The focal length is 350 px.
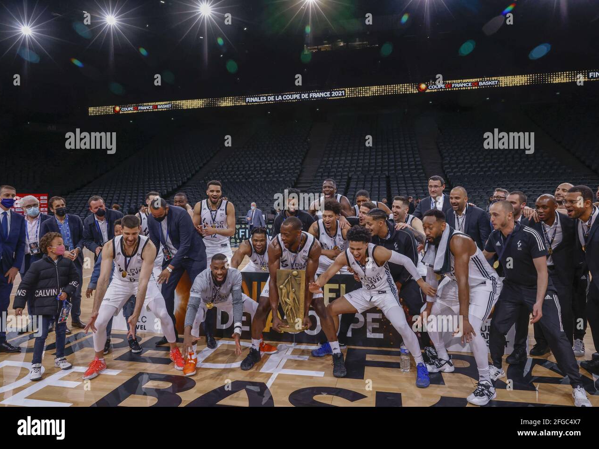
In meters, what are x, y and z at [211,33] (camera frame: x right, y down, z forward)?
(-4.49, -9.75, 17.62)

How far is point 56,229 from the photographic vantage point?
16.3ft

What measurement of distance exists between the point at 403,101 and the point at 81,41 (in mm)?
17137

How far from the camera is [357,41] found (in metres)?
20.4

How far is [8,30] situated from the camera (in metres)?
14.1

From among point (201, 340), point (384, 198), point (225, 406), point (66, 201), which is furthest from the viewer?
point (66, 201)

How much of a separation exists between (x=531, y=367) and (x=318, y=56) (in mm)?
20923

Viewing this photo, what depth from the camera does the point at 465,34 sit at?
61.1 ft

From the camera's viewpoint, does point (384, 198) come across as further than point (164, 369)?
Yes

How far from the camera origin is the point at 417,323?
359cm

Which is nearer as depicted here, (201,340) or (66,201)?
(201,340)

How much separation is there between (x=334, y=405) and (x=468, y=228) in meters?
2.79

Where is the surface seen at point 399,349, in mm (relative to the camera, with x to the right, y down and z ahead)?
(1265, 1585, 4385)

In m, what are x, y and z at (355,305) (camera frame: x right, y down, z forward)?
(0.61, 0.89, 3.80)

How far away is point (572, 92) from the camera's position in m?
18.3

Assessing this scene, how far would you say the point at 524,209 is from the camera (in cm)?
430

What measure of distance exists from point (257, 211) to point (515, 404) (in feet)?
33.2

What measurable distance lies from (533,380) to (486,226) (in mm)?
1780

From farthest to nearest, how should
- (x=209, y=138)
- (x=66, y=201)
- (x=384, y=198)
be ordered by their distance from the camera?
(x=209, y=138)
(x=66, y=201)
(x=384, y=198)

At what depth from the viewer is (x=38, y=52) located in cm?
1614

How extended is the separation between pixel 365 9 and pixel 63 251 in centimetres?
1866

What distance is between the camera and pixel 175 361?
3.89 meters

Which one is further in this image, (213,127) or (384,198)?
(213,127)
